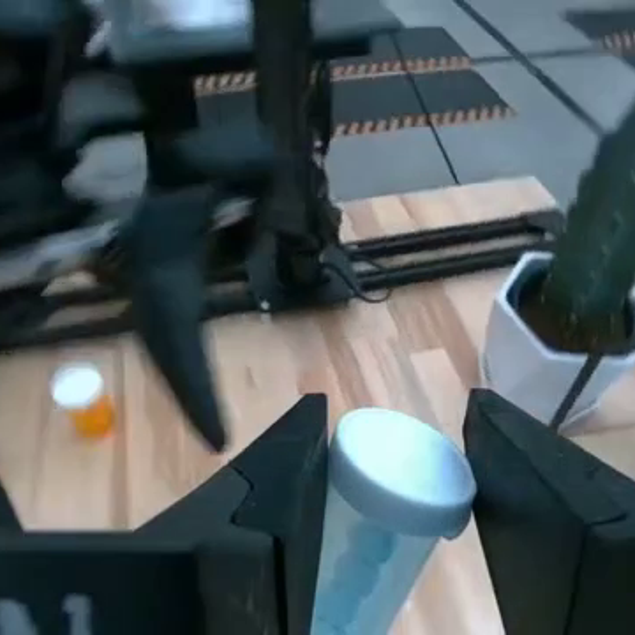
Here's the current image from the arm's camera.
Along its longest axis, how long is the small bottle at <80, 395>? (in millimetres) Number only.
77
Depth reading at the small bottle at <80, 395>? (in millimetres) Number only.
524
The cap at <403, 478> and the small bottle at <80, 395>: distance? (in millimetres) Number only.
499
